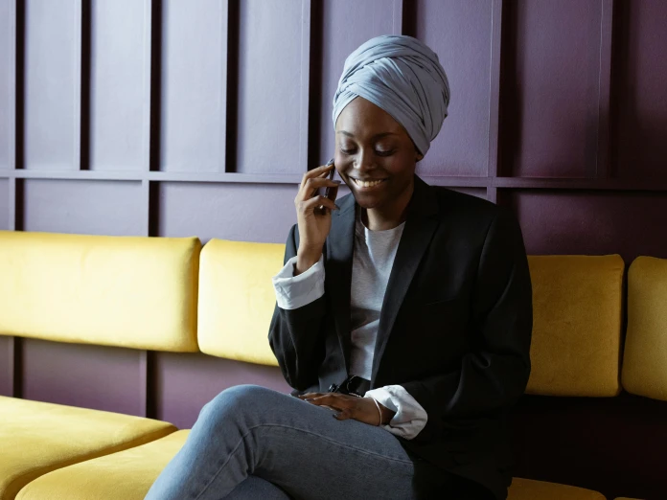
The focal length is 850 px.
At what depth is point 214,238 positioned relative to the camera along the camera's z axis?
2761 mm

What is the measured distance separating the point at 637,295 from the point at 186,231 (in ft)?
4.80

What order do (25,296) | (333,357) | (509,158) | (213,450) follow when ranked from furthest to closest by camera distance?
1. (25,296)
2. (509,158)
3. (333,357)
4. (213,450)

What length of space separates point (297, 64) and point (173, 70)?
0.46 metres

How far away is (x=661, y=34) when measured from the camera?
85.5 inches

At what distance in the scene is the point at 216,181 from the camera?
2.72 meters

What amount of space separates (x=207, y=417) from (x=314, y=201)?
2.08ft

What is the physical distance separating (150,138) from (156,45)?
309 millimetres

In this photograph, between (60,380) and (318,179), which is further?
(60,380)

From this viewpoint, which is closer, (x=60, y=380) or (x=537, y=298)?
(x=537, y=298)

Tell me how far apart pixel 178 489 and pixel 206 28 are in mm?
1673

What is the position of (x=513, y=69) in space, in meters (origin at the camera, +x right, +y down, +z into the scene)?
(0.50, -0.50, 2.34)

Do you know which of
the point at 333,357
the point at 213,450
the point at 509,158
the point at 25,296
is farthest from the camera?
the point at 25,296

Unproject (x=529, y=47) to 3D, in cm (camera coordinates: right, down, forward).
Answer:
(53, -55, 231)

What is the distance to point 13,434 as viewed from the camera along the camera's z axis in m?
2.27

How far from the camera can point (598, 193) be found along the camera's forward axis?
2.25m

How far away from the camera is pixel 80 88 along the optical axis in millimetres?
2914

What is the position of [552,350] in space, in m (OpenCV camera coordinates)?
(0.54, 0.25, 2.09)

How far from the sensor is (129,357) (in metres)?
2.89

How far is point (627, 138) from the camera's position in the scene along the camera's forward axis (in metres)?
2.22

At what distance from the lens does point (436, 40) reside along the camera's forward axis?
2427mm

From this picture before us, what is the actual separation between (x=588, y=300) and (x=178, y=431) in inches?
48.4
